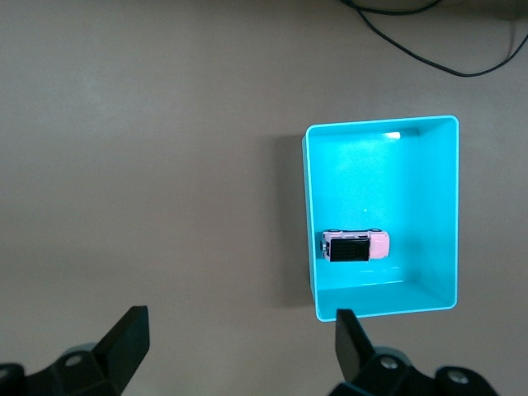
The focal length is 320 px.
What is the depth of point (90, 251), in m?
0.598
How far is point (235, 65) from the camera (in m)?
0.569
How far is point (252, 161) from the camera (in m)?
0.591
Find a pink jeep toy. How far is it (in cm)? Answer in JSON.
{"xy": [365, 245], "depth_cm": 56.6}
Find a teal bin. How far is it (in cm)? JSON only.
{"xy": [385, 175], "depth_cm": 60.1}
